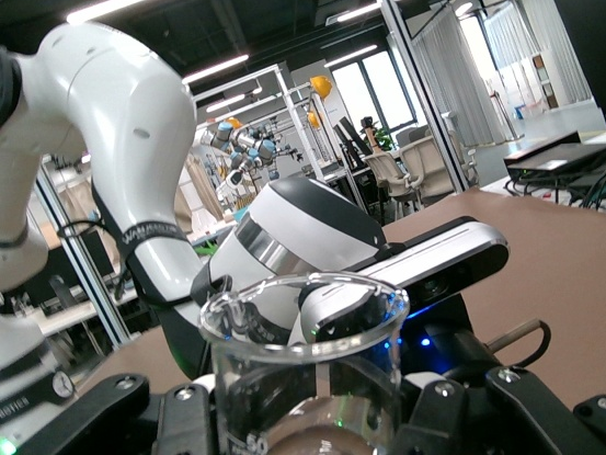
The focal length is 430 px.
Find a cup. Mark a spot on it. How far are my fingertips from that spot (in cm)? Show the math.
Where the fingertips would meet: pixel (325, 348), depth ≈ 16.4 cm
Cup: pixel (305, 348), depth ≈ 9.2 cm
Forward = object depth - fingertip depth = 9.2 - 16.4 = -7.2 cm
Right of the fingertips ≈ 0.0 cm
Down from the fingertips ≈ -2.6 cm
Straight-line distance = √(forward² + right² + down²) = √((-7.2)² + 0.0² + (-2.6)²) = 7.7 cm
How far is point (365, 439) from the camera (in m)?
0.090
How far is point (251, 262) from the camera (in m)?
0.290
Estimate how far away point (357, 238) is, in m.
0.278
